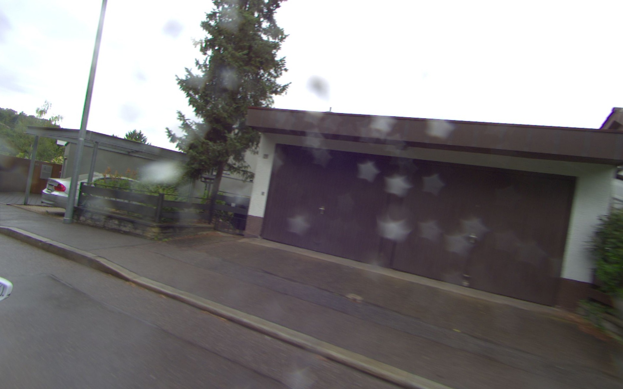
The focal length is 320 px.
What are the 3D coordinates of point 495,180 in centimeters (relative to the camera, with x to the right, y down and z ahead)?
(349, -41, 610)

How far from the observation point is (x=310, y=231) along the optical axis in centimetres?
737

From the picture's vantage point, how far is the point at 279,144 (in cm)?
778

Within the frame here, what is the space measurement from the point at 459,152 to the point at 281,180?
394 centimetres

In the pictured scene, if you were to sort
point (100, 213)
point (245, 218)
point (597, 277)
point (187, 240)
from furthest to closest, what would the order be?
point (245, 218) → point (100, 213) → point (187, 240) → point (597, 277)

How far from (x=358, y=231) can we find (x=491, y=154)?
2970 mm

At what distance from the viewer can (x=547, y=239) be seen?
573cm

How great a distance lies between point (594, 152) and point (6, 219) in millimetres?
12412

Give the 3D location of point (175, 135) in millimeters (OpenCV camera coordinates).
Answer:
(-3496, -1671, 8148)

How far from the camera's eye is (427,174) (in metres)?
6.57

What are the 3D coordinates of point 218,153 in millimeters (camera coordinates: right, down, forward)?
(-2339, -1192, 7950)

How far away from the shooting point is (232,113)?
8.16 m

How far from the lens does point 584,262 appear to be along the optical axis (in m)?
5.53

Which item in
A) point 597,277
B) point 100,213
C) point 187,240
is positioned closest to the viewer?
point 597,277

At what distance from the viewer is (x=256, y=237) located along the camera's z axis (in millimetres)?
7836

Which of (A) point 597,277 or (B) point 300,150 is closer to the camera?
(A) point 597,277

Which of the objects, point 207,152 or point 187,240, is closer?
point 187,240

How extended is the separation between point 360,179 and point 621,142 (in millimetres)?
4245

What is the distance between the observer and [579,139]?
5133mm

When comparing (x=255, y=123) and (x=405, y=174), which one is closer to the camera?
(x=405, y=174)

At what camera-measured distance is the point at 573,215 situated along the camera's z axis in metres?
5.58

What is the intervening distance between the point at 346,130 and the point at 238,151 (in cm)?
283

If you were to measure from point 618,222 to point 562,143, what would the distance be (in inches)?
57.7
